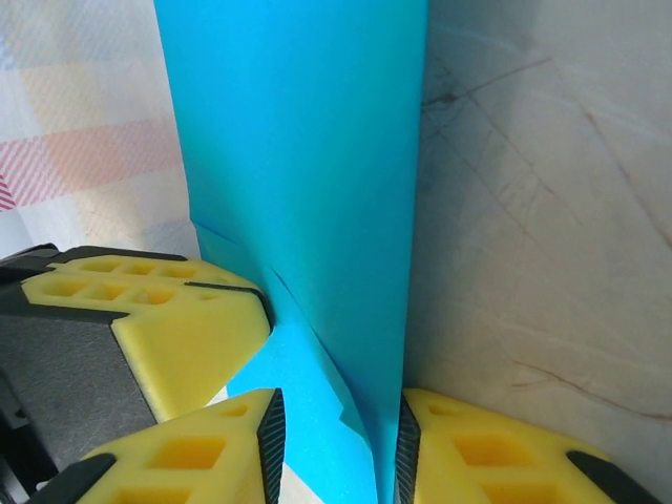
Is the pointing axis of your fingers within 2 inches of the layered teal paper near 297,91?

No

depth of the layered teal paper near 297,91
Give it in inches. A rough figure will do.

3

